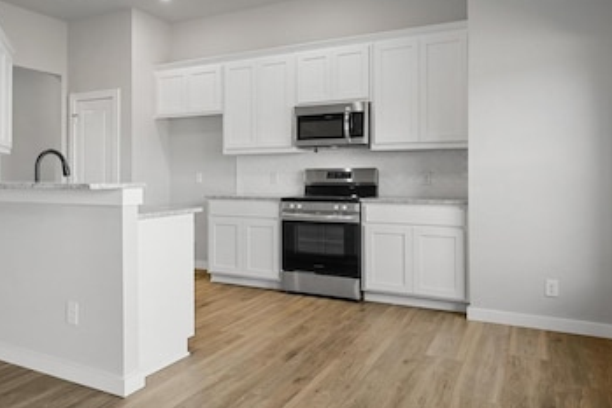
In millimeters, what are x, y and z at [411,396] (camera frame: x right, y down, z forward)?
(488, 930, 2768)

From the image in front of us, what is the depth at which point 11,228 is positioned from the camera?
2.87 meters

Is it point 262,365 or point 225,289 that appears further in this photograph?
point 225,289

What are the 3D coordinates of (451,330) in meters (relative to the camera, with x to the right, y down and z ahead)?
(0.98, 0.87, 3.97)

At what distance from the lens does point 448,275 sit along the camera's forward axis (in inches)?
173

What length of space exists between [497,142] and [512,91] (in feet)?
1.23

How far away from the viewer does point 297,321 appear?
159 inches

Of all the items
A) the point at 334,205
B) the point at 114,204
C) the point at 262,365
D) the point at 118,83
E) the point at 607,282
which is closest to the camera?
the point at 114,204

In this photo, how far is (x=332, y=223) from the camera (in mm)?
4758

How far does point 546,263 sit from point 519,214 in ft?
1.21

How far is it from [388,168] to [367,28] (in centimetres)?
140

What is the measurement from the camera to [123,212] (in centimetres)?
250

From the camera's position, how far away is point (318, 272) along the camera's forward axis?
484cm

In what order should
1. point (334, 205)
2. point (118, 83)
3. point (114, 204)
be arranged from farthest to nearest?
point (118, 83) → point (334, 205) → point (114, 204)

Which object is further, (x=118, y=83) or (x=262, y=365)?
(x=118, y=83)

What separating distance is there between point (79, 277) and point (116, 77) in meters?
3.61

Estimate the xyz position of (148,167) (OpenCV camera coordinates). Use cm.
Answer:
(-180, -42, 580)

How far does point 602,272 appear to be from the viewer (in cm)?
391

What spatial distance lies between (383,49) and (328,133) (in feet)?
2.89

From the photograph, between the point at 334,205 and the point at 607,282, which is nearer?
the point at 607,282

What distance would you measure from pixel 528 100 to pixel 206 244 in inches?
141

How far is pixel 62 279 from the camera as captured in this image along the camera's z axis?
272 cm

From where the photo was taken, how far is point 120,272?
2537 millimetres
